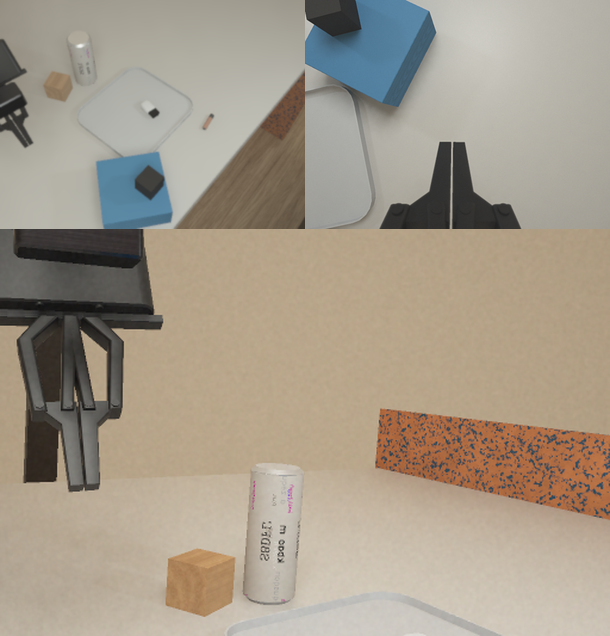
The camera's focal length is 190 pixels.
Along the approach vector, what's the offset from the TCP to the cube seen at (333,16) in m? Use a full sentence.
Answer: Moving straight along its axis, the tool tip reaches the level of the cube seen at (333,16) after 0.128m.
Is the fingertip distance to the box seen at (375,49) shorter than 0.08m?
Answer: No.
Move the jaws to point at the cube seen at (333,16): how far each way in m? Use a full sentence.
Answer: The horizontal and vertical correction to target the cube seen at (333,16) is 0.124m to the left and 0.075m up.
